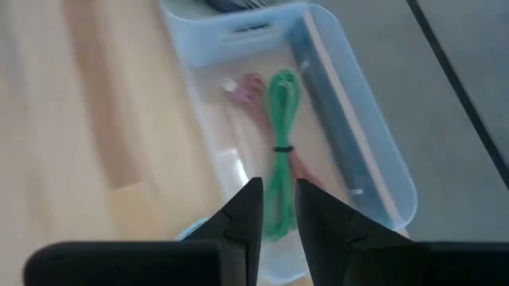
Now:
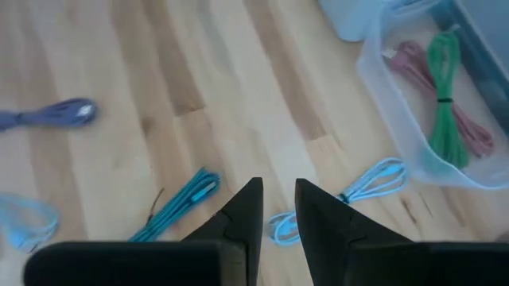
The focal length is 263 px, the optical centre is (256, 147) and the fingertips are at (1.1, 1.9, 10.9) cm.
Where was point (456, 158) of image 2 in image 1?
[282, 228]
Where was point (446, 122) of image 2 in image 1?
[281, 176]
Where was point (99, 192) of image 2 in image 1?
out of view
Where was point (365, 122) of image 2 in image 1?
[191, 167]
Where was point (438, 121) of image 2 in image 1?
[274, 173]
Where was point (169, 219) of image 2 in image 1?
out of view
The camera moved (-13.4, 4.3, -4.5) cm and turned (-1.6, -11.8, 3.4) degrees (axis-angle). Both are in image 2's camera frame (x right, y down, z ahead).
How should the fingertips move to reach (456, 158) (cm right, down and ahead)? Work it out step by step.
Same point in image 1: (282, 228)
Lens distortion: small
With the camera's turn undone = (282, 228) rotated by (1.6, 11.8, -3.4) degrees = (343, 220)
Parallax in x = 343 - 456 = -113 px
Pixels from centre = 343 - 256 = 87 px
Depth = (focal length * move right - pixels from centre * move ahead) / parallax = (263 * (-13.4) - 87 * (-4.5)) / (-113) = (-3524.2 - (-391.5)) / (-113) = -3132.7 / (-113) = 27.7 cm
Right of the camera = (x - centre x) * depth / focal length = (456 - 256) * 27.7 / 263 = 21.1 cm
Down from the camera = (y - centre y) * depth / focal length = (158 - 147) * 27.7 / 263 = 1.2 cm
From the fingertips = (right, down, depth) - fingertips = (21.1, 1.2, 27.7) - (1.1, 1.9, 10.9) = (20.0, -0.7, 16.8) cm
If I closed now, would that point be between the fingertips? no
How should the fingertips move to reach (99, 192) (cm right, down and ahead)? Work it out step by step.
Same point in image 1: out of view, so can't triangulate
Depth by eye: about 29.2 cm
Right of the camera: about -17.6 cm
Down from the camera: about 5.1 cm
From the fingertips = (right, down, depth) - fingertips = (-17.6, 5.1, 29.2) - (1.1, 1.9, 10.9) = (-18.7, 3.2, 18.3) cm
If I closed now, would that point be between the fingertips? no
